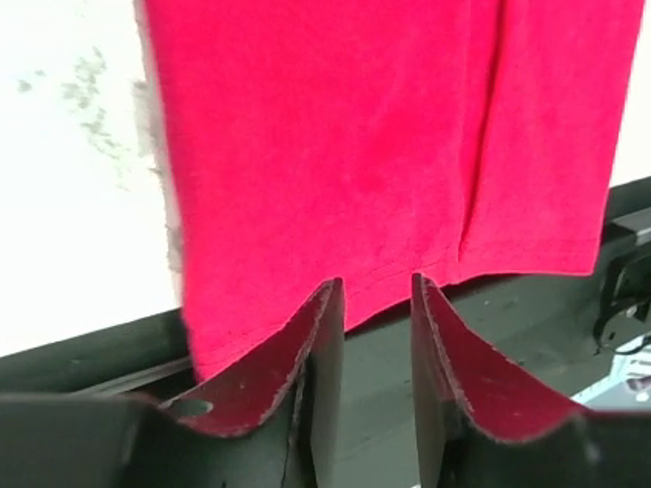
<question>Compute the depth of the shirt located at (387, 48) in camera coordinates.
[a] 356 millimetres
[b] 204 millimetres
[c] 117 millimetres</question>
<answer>[b]</answer>
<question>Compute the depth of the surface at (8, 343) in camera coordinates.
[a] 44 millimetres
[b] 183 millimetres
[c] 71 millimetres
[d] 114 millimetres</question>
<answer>[b]</answer>
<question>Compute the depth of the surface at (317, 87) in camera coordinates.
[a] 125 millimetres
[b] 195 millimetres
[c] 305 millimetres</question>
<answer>[b]</answer>
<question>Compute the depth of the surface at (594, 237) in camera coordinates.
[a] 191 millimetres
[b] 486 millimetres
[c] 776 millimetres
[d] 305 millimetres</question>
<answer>[d]</answer>
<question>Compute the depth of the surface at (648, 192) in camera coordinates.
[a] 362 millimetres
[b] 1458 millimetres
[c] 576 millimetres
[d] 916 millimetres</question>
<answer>[a]</answer>
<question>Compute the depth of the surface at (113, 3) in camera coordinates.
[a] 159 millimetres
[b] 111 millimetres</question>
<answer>[a]</answer>
